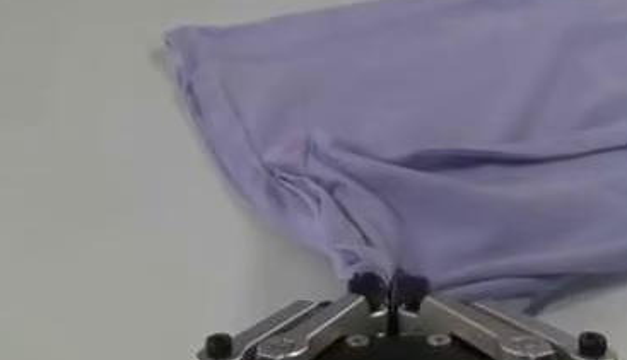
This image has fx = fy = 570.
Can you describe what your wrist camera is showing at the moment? A piece of light purple cloth, possibly a garment, lies wrinkled on a plain pale surface. My metal gripper, with dark fingertips, is at the bottom of the view and seems to be pinching the cloth's near edge. The surface to the left of the cloth is empty.
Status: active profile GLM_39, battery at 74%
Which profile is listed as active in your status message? GLM_39
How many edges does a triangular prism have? Nine edges
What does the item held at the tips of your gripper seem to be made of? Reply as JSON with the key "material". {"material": "fabric"}
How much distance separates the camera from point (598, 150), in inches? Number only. 12.4
